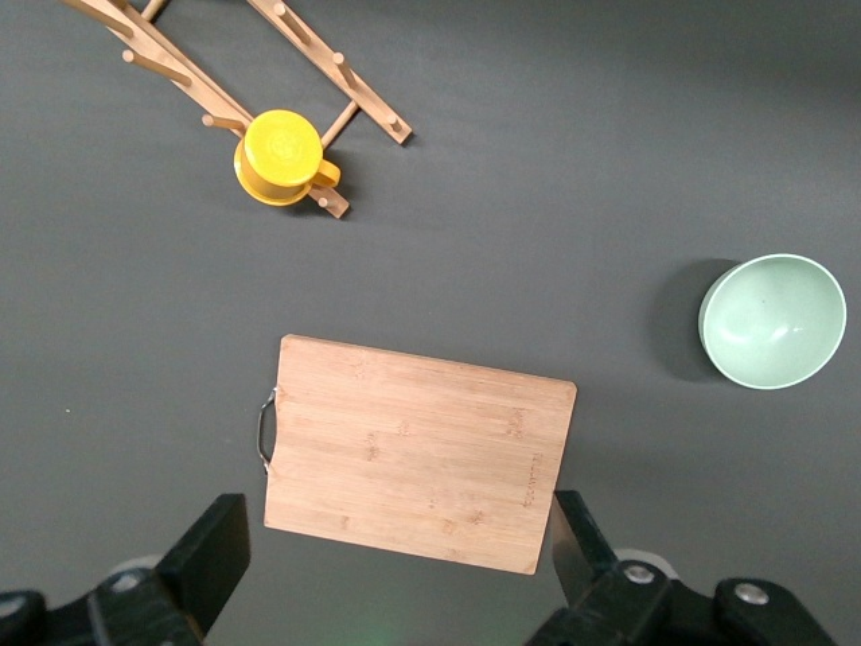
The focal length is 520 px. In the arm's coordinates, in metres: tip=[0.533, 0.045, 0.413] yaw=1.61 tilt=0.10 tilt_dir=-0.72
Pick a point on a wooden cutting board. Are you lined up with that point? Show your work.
Wooden cutting board: at (408, 454)
Spot straight below the gripper: (452, 322)
Offset right in the image ≈ -0.053 m
Offset up in the image ≈ -0.151 m
Image right, in the arm's axes = (cos(yaw), sin(yaw)) = (cos(1.61), sin(1.61)) = (-0.039, 0.999)
Image up, in the arm's axes = (-sin(yaw), cos(yaw)) = (-0.999, -0.039)
Move = offset right × image right + offset up × image up = -0.053 × (-0.039, 0.999) + (-0.151) × (-0.999, -0.039) = (0.153, -0.047) m
Goal = tip + move = (0.533, 0.045) + (0.153, -0.047) = (0.686, -0.002) m
Distance to move = √(0.153² + (-0.047)²) = 0.160 m
Lined up (within 0.02 m)? 0.160 ≥ 0.02, so no
